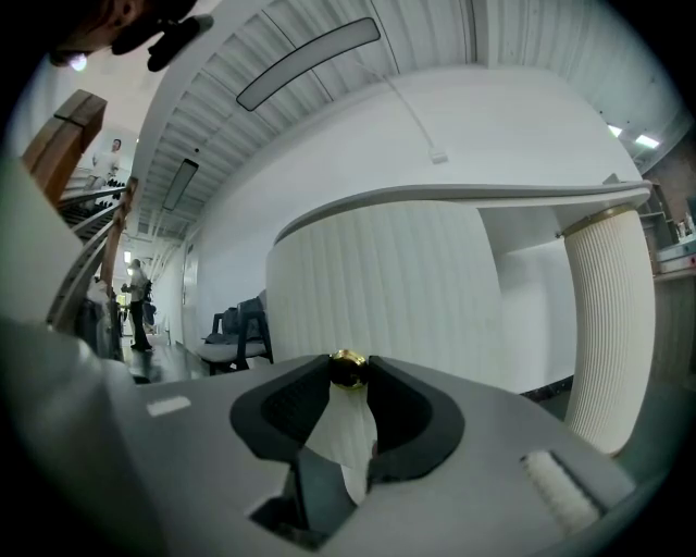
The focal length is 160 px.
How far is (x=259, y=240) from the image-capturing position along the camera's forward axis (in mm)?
1207

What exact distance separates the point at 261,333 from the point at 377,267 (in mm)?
815

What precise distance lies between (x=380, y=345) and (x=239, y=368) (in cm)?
78.2

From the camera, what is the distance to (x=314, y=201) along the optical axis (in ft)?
3.276

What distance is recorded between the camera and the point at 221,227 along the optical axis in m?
1.593

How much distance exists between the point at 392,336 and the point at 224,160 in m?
2.641

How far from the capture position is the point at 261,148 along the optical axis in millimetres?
1483

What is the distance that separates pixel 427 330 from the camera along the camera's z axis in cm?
10.7

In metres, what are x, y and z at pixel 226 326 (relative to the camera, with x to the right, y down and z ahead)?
(-0.795, 0.321, 0.888)

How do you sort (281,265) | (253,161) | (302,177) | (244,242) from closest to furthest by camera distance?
(281,265)
(302,177)
(244,242)
(253,161)

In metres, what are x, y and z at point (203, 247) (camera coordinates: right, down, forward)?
(-2.013, -0.409, 1.802)

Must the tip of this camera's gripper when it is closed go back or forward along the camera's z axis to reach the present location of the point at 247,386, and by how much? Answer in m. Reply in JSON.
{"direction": "back", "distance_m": 0.050}

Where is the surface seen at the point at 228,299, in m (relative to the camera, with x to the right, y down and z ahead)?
(-1.138, 0.212, 1.330)

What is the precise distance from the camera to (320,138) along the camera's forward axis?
1075mm

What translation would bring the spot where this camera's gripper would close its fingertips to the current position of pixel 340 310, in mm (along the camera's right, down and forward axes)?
(0, -29, 10)

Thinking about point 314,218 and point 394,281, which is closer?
point 394,281

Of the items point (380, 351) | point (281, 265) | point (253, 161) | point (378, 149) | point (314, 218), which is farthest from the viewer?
point (253, 161)

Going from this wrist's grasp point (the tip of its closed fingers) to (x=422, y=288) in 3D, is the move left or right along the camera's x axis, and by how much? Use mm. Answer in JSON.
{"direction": "right", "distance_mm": 58}

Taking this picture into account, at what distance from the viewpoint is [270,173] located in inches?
50.69

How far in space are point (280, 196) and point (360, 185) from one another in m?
0.690

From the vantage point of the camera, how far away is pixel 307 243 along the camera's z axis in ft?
0.429

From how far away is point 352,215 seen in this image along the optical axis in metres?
0.122

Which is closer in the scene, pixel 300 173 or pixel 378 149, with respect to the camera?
pixel 378 149

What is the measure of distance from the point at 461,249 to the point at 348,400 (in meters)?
0.149

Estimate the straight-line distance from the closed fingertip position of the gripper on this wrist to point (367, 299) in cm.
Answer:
4.2

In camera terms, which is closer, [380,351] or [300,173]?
[380,351]

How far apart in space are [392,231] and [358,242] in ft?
0.086
